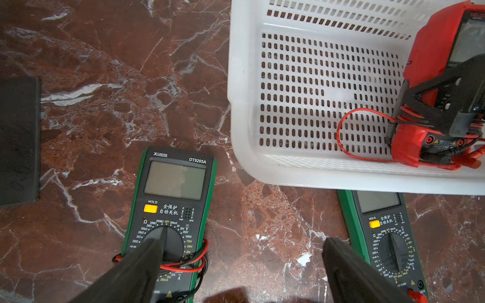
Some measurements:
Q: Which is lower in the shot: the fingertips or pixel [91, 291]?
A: Pixel [91, 291].
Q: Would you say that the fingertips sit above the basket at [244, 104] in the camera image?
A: No.
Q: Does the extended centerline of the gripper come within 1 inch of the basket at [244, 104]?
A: No.
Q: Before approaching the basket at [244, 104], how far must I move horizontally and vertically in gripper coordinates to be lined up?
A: Right: 0.002 metres; up: 0.057 metres.
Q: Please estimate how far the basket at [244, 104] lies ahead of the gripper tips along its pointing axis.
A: 0.076 metres.
